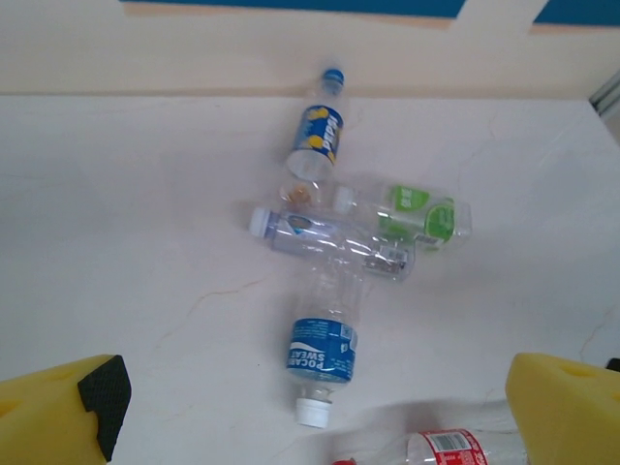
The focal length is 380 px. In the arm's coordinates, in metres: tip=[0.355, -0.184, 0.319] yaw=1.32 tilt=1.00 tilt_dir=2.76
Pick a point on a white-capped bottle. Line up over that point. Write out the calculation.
White-capped bottle: pixel (429, 218)
Going straight down, the gripper lands at: (250, 435)
Error right in the picture ≈ 0.181 m
Error up in the picture ≈ 0.217 m
Picture right, in the arm's axes = (cos(yaw), sin(yaw)) = (cos(1.32), sin(1.32)) = (0.248, 0.969)
Picture up, in the arm's axes = (-sin(yaw), cos(yaw)) = (-0.969, 0.248)
Move = error right × picture right + error up × picture up = 0.181 × (0.248, 0.969) + 0.217 × (-0.969, 0.248) = (-0.165, 0.229) m
New position = tip + move = (0.355, -0.184) + (-0.165, 0.229) = (0.190, 0.045) m
Length of the move = √((-0.165)² + 0.229²) = 0.282 m
Already lined up (within 0.02 m)? 0.282 ≥ 0.02, so no
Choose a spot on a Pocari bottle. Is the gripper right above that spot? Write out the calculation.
Pocari bottle: pixel (324, 338)
Going straight down, the gripper lands at: (250, 435)
Error right in the picture ≈ 0.055 m
Error up in the picture ≈ 0.075 m
Picture right, in the arm's axes = (cos(yaw), sin(yaw)) = (cos(1.32), sin(1.32)) = (0.248, 0.969)
Picture up, in the arm's axes = (-sin(yaw), cos(yaw)) = (-0.969, 0.248)
Move = error right × picture right + error up × picture up = 0.055 × (0.248, 0.969) + 0.075 × (-0.969, 0.248) = (-0.059, 0.072) m
New position = tip + move = (0.355, -0.184) + (-0.059, 0.072) = (0.296, -0.112) m
Length of the move = √((-0.059)² + 0.072²) = 0.093 m
Lined up (within 0.02 m)? 0.093 ≥ 0.02, so no
